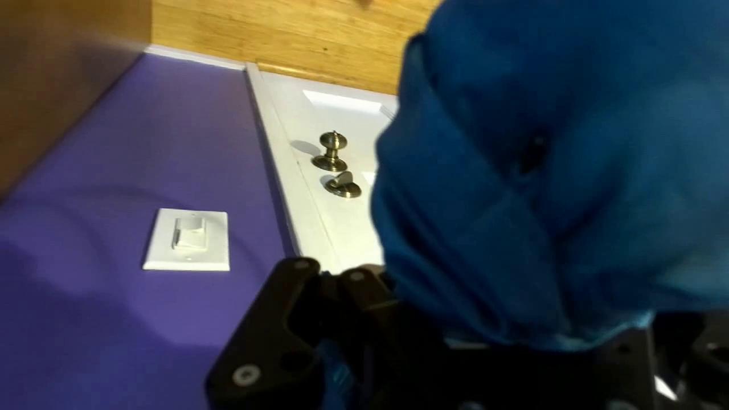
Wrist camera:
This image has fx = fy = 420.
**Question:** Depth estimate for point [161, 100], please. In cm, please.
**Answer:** 93.0 cm

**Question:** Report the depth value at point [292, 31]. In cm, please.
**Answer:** 150.2 cm

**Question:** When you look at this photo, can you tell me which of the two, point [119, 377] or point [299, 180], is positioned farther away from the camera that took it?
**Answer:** Point [299, 180]

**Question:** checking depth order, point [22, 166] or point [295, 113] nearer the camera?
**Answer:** Point [22, 166]

